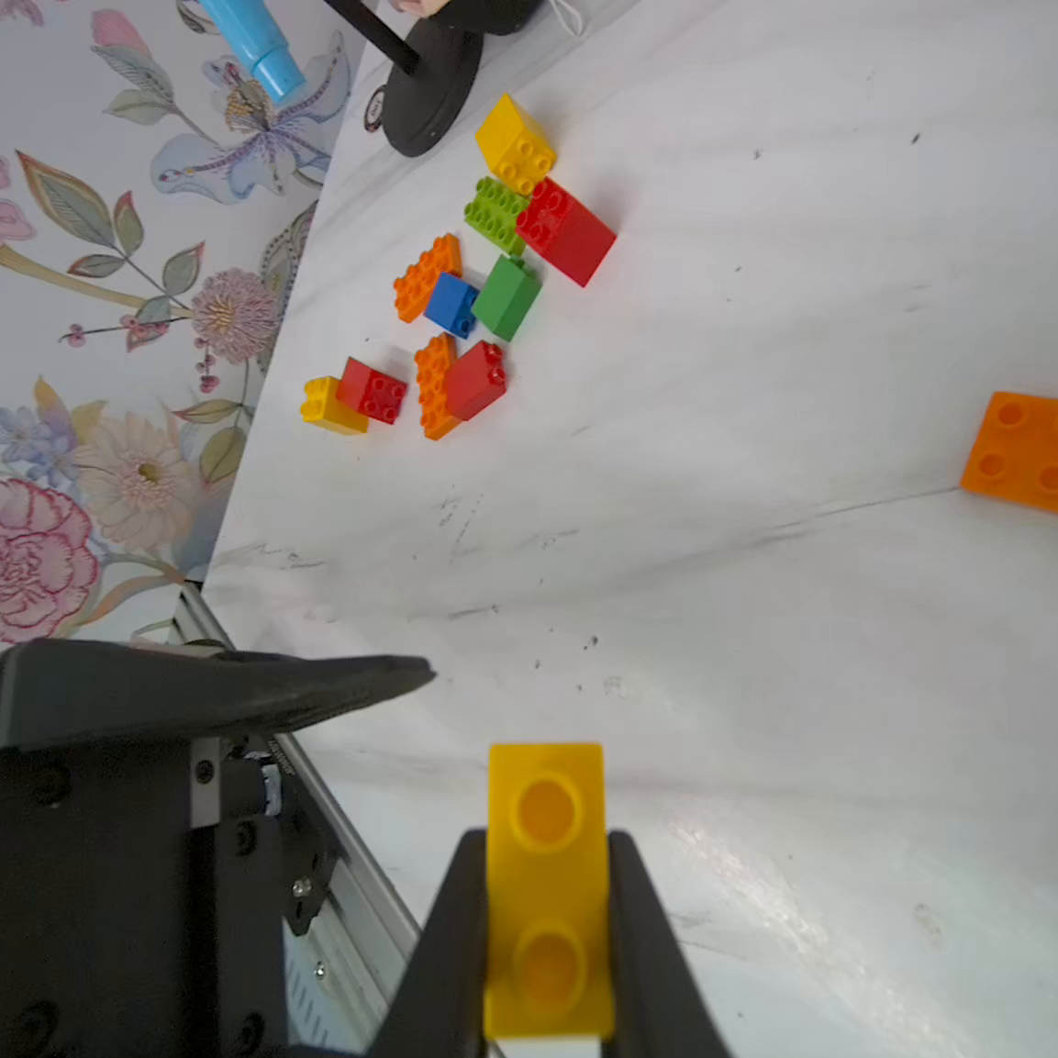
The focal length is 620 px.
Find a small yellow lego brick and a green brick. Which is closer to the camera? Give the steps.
Small yellow lego brick: at (550, 988), depth ~ 7.5 cm
Green brick: at (501, 307), depth ~ 37.1 cm
Depths: 7.5 < 37.1
Closer: small yellow lego brick
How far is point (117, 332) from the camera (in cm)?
59.5
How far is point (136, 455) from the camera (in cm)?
63.7
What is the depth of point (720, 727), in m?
0.257
